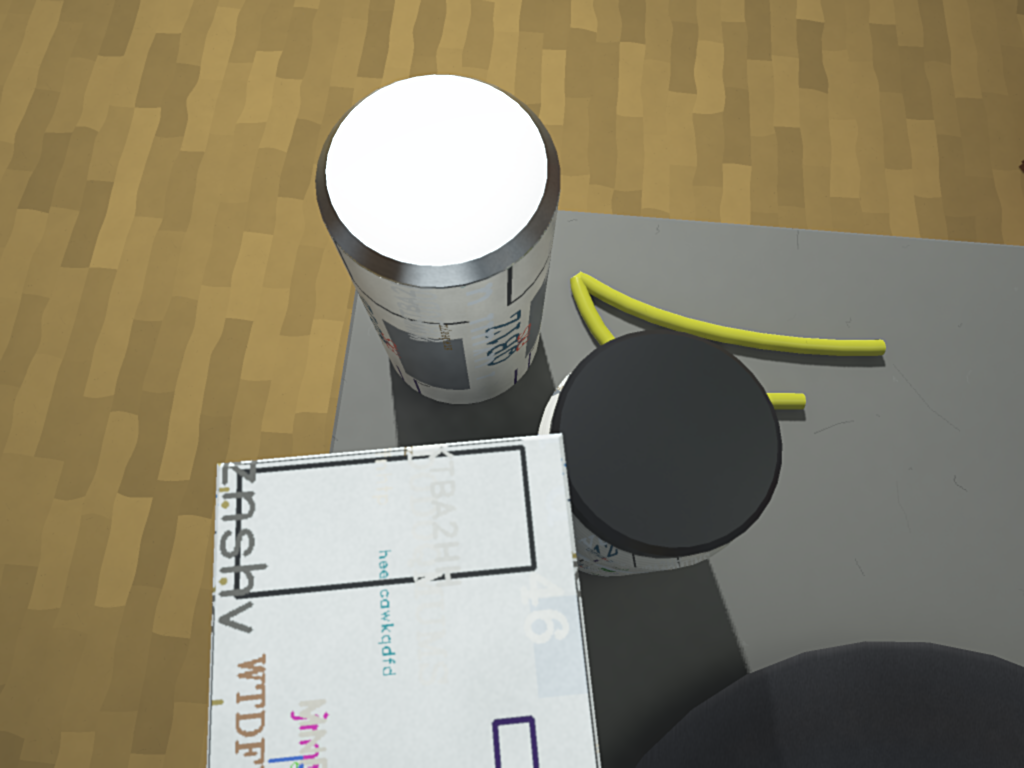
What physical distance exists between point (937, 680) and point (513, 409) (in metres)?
0.184

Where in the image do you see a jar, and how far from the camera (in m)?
[663,451], 0.168 m

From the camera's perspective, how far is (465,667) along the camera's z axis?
107mm

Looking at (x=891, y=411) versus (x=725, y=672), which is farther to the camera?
(x=891, y=411)

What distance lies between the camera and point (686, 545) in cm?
16.1

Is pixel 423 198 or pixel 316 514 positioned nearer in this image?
pixel 316 514

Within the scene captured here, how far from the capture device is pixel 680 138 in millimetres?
1267

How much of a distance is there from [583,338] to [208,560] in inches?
36.78

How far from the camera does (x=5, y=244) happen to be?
1184 mm

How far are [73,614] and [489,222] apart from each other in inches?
44.24

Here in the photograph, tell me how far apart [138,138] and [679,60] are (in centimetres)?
103.4

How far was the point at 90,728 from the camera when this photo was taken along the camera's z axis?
0.964m

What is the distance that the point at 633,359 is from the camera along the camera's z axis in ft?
0.574

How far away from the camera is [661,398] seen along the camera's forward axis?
17.2cm

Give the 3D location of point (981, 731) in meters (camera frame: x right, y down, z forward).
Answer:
(0.167, 0.123, 0.241)

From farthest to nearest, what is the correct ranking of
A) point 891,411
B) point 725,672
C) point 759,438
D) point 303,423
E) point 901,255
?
1. point 303,423
2. point 901,255
3. point 891,411
4. point 725,672
5. point 759,438

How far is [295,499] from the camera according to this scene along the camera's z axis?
114 millimetres

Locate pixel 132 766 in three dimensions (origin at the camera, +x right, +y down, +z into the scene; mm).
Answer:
(-533, 537, 950)
